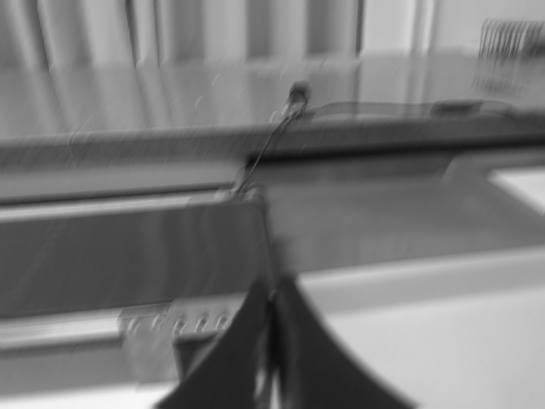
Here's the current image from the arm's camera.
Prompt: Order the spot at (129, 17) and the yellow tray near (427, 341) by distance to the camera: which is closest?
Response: the yellow tray near (427, 341)

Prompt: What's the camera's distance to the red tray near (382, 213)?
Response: about 52.6cm

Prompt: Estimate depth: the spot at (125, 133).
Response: about 54.6cm

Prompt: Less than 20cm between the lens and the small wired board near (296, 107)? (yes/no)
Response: no

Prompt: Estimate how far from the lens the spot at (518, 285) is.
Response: about 38.3cm

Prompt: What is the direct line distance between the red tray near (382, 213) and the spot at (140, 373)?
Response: about 33.9cm

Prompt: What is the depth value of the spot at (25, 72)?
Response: about 100.2cm

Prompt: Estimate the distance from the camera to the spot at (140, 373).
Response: about 30.5cm

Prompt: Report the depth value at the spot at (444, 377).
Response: about 30.6cm

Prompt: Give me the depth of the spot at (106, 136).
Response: about 54.0cm

